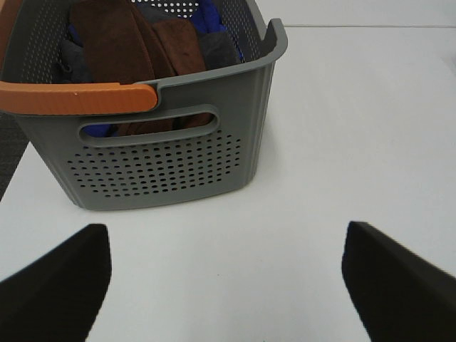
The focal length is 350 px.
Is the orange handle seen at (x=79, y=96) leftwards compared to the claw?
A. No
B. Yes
B

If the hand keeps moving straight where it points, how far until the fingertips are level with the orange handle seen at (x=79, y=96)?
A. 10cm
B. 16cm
B

